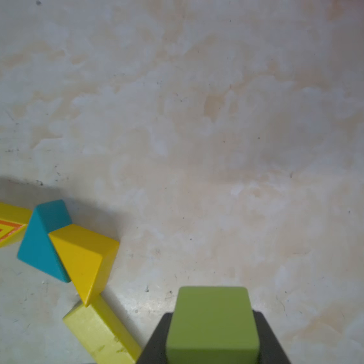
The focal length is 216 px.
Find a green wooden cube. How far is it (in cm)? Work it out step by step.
Position in the image: (212, 319)
Endpoints: (168, 330), (257, 330)
Apparent span = 257 − 168 = 89 px
Actual span ≈ 2.9 cm
Depth = focal length × actual span ÷ apparent span = 216 × 2.9 ÷ 89 = 7.0 cm
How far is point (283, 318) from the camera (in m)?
0.195
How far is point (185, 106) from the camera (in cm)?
17.5
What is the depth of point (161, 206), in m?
0.185
